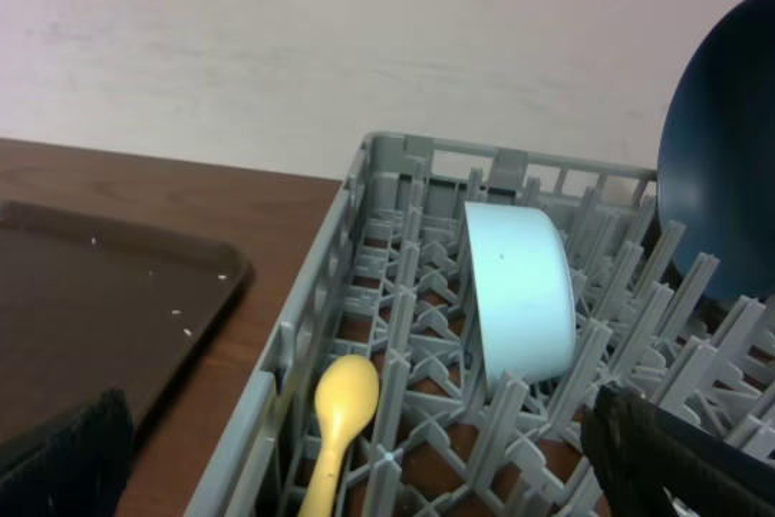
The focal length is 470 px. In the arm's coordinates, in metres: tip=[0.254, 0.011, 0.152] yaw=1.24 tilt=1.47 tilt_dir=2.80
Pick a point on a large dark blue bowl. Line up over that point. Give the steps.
Large dark blue bowl: at (736, 151)
Going straight down, the gripper lands: below the image
Gap right in the image ≈ 0.298 m
Gap up in the image ≈ 0.286 m
Image right, in the arm's axes = (cos(yaw), sin(yaw)) = (cos(1.24), sin(1.24)) = (0.325, 0.946)
Image up, in the arm's axes = (-sin(yaw), cos(yaw)) = (-0.946, 0.325)
Move = gap right × image right + gap up × image up = 0.298 × (0.325, 0.946) + 0.286 × (-0.946, 0.325) = (-0.174, 0.375) m
Target = tip + move = (0.254, 0.011) + (-0.174, 0.375) = (0.080, 0.386) m
Distance to move = √((-0.174)² + 0.375²) = 0.413 m
Lined up before moving (within 0.02 m)? 0.413 ≥ 0.02, so no
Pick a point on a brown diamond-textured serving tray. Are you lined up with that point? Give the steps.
Brown diamond-textured serving tray: at (60, 303)
Going straight down, the gripper lands: below the image
Gap right in the image ≈ -0.215 m
Gap up in the image ≈ 0.223 m
Image right, in the arm's axes = (cos(yaw), sin(yaw)) = (cos(1.24), sin(1.24)) = (0.325, 0.946)
Image up, in the arm's axes = (-sin(yaw), cos(yaw)) = (-0.946, 0.325)
Move = gap right × image right + gap up × image up = -0.215 × (0.325, 0.946) + 0.223 × (-0.946, 0.325) = (-0.281, -0.131) m
Target = tip + move = (0.254, 0.011) + (-0.281, -0.131) = (-0.027, -0.120) m
Distance to move = √((-0.281)² + (-0.131)²) = 0.310 m
Lined up (within 0.02 m)? 0.310 ≥ 0.02, so no
